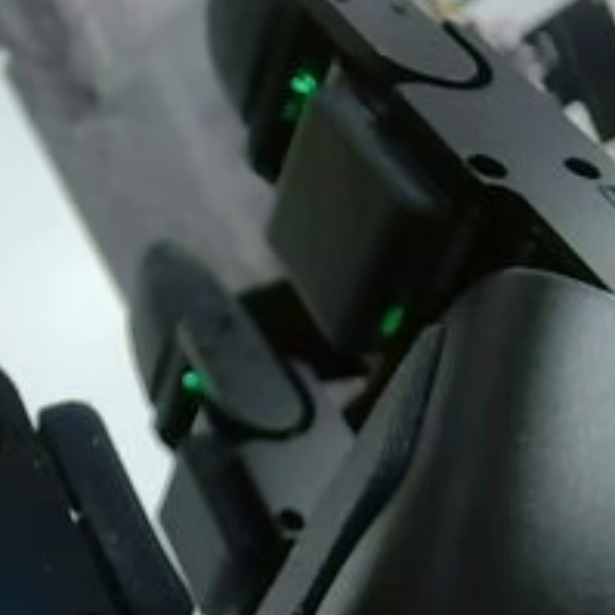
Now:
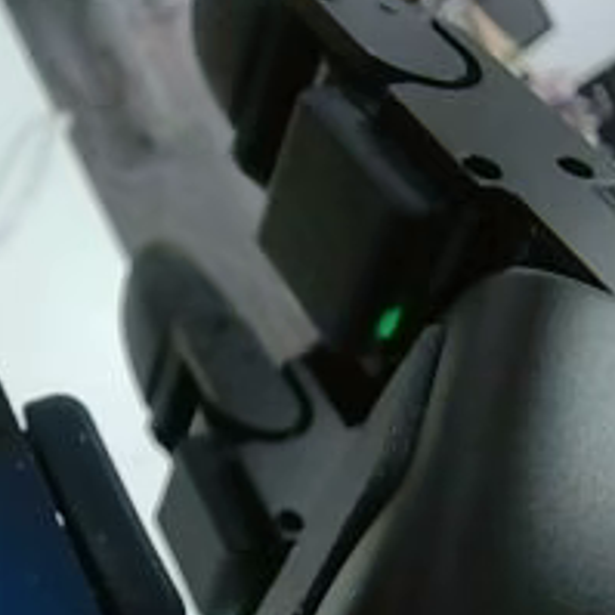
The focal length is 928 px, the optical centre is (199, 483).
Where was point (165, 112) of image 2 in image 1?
[108, 65]
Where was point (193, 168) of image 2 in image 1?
[138, 123]
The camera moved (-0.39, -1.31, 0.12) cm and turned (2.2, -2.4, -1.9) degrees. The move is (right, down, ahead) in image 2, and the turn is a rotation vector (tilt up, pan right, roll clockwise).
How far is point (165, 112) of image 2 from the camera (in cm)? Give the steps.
Same point in image 1: (108, 65)
Lens distortion: small
Without the rotation = (108, 65) rotated by (-2.2, 2.4, 1.9) degrees = (161, 106)
Disparity in y = 106 - 112 = -6 px, too small to triangulate
Depth by eye ≈ 240.3 cm
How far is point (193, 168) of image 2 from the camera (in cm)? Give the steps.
Same point in image 1: (138, 123)
Lens distortion: small
Without the rotation = (138, 123) rotated by (-2.2, 2.4, 1.9) degrees = (189, 163)
Disparity in y = 163 - 168 = -5 px, too small to triangulate
Depth by eye ≈ 242.9 cm
